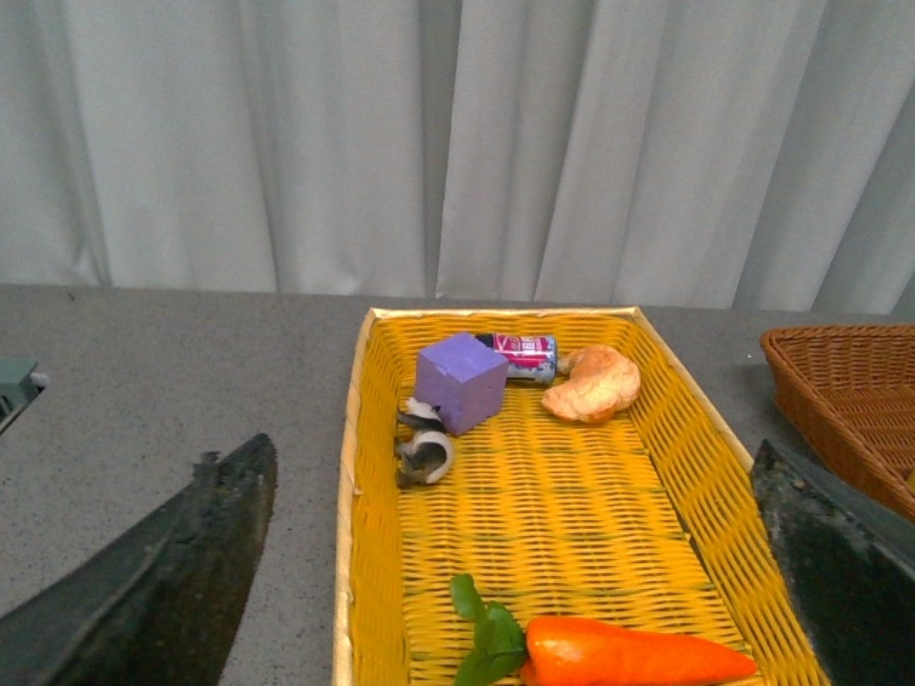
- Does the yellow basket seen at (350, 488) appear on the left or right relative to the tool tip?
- left
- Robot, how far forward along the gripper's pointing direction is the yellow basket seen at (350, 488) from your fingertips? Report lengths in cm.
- about 19.1 centimetres
